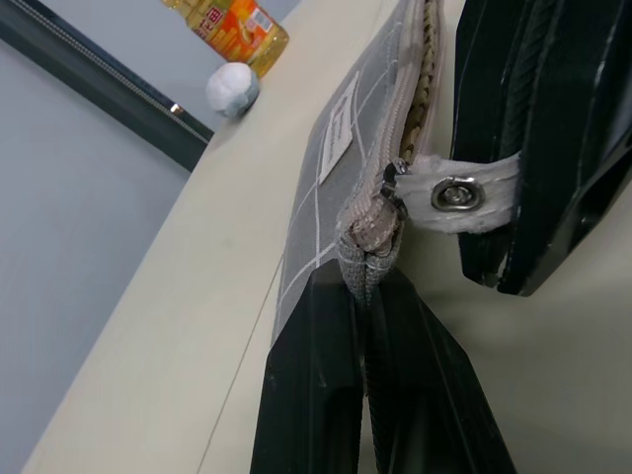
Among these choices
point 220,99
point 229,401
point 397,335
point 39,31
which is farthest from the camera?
point 39,31

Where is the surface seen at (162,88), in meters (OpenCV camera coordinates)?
(-0.330, -0.327, 0.834)

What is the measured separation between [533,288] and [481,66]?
0.040 metres

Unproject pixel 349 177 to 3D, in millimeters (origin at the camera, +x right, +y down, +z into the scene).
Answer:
(11, -22, 137)

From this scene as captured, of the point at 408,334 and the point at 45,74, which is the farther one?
the point at 45,74

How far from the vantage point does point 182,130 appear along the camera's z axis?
862 millimetres

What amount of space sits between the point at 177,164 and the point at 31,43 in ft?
1.110

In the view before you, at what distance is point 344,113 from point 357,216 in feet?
0.344

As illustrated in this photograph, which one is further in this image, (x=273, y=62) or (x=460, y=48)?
(x=273, y=62)

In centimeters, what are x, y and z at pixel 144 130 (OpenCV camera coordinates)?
(-37.4, -24.0, 84.7)

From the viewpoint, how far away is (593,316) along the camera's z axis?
0.302 feet

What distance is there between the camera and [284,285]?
15.6 cm

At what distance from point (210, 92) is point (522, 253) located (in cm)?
54.7

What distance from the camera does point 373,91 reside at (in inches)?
5.50

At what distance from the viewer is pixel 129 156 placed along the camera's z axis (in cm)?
84.0

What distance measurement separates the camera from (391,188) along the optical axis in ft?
0.230

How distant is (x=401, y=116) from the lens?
0.313 ft

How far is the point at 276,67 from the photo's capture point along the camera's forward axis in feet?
1.844

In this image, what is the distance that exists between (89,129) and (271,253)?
0.737 metres

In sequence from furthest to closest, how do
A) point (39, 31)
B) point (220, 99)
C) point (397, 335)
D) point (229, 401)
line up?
point (39, 31), point (220, 99), point (229, 401), point (397, 335)

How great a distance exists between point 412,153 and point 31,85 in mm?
909

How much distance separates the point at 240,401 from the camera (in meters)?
0.191

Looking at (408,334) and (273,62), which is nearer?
(408,334)
